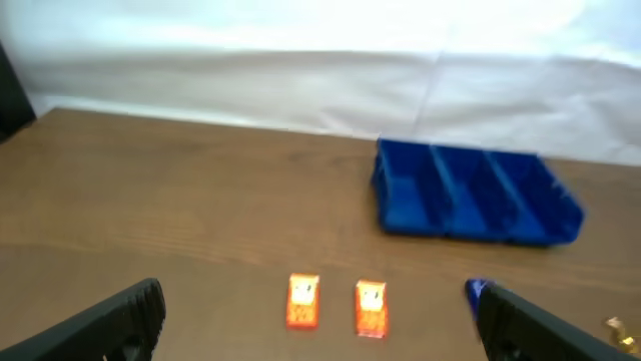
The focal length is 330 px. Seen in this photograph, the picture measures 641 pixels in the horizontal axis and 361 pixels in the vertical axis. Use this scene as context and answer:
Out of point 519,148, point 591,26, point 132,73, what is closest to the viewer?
point 591,26

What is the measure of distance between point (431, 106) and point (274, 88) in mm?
317

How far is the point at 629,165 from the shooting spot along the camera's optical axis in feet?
2.398

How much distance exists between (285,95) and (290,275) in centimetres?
37.4

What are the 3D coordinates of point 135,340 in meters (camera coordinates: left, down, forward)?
(0.048, 0.043, 0.087)

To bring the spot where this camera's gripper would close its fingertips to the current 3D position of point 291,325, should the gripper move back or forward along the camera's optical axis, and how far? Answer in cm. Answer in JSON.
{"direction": "forward", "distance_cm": 28.6}

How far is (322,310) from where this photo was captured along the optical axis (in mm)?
403

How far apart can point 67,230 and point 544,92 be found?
85.3 centimetres

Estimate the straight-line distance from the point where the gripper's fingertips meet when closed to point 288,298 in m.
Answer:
0.329

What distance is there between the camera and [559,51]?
57.7 cm

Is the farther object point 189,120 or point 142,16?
point 189,120

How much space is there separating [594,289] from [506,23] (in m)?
0.441

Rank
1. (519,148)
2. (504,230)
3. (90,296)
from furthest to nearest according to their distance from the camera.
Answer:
(519,148), (504,230), (90,296)

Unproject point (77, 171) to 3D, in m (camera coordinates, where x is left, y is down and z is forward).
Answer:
(0.406, -0.016, 0.553)

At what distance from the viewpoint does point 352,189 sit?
58.5cm

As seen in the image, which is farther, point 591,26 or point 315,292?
point 591,26

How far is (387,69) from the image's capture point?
23.93 inches

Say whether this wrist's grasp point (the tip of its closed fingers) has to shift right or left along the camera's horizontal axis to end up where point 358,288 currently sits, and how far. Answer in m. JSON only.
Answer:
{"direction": "right", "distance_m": 0.057}

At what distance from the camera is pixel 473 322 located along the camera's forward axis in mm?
409

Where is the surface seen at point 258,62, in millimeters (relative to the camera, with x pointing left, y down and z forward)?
(104, -226, 617)

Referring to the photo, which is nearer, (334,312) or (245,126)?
(334,312)

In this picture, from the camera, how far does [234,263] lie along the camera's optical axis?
44.4 centimetres

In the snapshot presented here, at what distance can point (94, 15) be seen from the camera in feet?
1.919

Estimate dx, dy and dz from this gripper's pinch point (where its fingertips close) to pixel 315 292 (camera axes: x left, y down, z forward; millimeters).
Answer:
(-3, 106, 320)

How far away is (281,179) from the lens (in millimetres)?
587

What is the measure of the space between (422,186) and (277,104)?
32.8 centimetres

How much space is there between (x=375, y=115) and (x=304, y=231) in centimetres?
31.0
